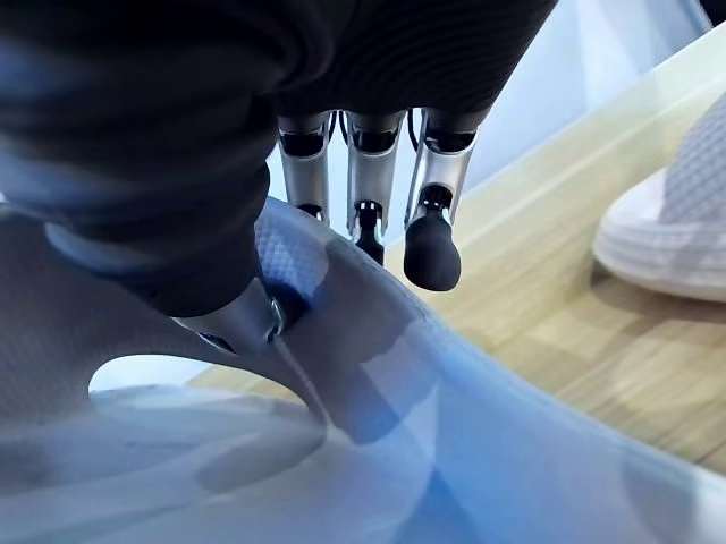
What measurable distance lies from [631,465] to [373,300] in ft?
0.27

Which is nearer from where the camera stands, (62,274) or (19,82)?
(19,82)

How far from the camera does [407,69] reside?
6.8 cm

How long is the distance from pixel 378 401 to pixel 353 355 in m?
0.02

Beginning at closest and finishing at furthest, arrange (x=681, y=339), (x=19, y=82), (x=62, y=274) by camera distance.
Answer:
1. (x=19, y=82)
2. (x=62, y=274)
3. (x=681, y=339)

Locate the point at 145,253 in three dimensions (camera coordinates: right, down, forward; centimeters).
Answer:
(-3.4, -0.6, 6.0)

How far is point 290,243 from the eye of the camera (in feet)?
0.36

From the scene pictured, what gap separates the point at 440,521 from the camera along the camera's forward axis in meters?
0.10

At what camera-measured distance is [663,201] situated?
167 millimetres

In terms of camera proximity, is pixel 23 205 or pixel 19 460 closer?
pixel 23 205

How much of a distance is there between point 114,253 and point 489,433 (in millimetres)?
101

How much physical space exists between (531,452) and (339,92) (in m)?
0.10

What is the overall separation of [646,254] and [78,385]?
0.759 ft

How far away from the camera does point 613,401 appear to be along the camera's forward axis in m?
0.14

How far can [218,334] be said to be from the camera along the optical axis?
0.09 metres

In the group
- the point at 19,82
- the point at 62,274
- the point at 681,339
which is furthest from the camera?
the point at 681,339

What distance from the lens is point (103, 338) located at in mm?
109

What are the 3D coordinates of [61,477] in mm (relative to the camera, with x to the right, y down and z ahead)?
(-80, 53, 101)

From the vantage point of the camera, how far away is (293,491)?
0.11 meters

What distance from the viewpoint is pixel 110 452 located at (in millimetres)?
111

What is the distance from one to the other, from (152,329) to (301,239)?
2.20 inches

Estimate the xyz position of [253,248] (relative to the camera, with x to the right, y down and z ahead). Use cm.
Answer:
(-2.0, -0.9, 7.7)

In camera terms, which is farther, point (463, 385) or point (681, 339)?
point (681, 339)
